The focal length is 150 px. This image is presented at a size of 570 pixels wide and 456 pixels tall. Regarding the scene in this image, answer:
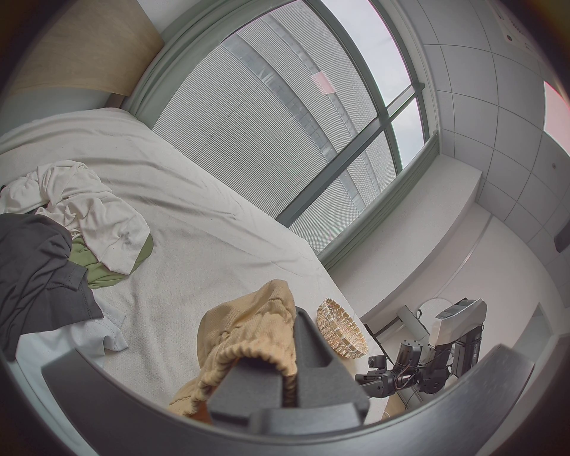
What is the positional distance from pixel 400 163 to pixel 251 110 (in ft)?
6.49

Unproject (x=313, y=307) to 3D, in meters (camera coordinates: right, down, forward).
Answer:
(0.126, 0.348, 0.621)

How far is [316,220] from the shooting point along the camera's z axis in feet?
5.37

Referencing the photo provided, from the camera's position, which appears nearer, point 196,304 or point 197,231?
point 196,304

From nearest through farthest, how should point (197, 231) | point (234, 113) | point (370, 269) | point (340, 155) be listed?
1. point (197, 231)
2. point (234, 113)
3. point (340, 155)
4. point (370, 269)

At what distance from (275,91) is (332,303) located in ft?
4.62

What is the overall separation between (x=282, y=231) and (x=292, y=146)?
0.72 m

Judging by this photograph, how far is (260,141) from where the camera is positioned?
1.09m

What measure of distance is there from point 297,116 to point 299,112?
0.138 feet

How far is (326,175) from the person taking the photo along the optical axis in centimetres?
141.3

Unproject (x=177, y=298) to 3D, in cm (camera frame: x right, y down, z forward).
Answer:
(-20.7, 13.7, 24.5)

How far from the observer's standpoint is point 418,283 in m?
1.76

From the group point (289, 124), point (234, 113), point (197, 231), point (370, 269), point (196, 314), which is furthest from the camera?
point (370, 269)

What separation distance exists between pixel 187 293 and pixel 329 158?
1.53m

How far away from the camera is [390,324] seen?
1.70 m

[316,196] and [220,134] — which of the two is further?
[316,196]

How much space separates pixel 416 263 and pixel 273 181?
1.87 m

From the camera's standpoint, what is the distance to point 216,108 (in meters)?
0.84

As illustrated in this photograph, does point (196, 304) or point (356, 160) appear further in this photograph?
point (356, 160)

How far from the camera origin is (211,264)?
1.278 feet

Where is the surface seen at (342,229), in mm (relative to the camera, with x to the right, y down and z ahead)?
(740, 21, 1876)

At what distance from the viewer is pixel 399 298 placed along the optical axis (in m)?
1.85

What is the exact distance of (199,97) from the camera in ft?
2.46
